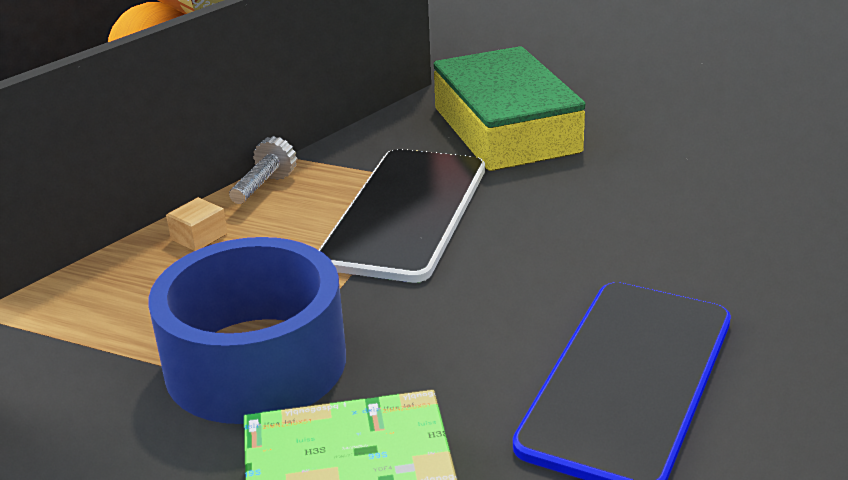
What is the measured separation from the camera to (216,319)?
57.9 cm

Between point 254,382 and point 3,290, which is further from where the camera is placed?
point 3,290

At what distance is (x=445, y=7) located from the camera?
997 mm

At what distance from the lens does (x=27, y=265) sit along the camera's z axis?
62.4cm

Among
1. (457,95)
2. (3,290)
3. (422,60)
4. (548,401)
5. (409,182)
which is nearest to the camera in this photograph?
(548,401)

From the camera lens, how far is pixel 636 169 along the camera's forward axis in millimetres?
719

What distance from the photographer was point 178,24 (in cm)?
64.7

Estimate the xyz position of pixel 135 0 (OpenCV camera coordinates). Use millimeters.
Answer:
(-246, -204, 912)

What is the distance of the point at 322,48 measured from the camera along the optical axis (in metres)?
0.746

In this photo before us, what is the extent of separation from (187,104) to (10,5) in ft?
0.824

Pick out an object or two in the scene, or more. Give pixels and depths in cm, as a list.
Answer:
- block (197, 224): 64.5 cm

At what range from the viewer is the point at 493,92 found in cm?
74.0

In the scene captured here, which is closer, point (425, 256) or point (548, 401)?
point (548, 401)

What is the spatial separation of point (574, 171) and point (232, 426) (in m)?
0.311

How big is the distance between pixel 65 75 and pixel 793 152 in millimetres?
473

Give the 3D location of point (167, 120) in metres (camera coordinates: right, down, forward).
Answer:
(-0.160, -0.074, 0.665)

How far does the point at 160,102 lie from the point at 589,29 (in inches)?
16.79

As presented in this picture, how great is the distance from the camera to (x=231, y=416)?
517 millimetres
